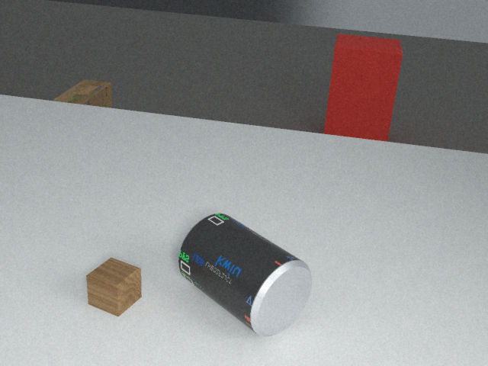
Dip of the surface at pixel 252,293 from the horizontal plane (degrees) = 62°
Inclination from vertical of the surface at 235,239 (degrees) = 78°
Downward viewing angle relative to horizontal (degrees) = 26°
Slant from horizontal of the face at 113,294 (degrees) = 90°
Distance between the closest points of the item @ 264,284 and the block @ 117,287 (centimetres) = 3.5 centimetres
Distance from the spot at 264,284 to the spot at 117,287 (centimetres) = 13.2 centimetres
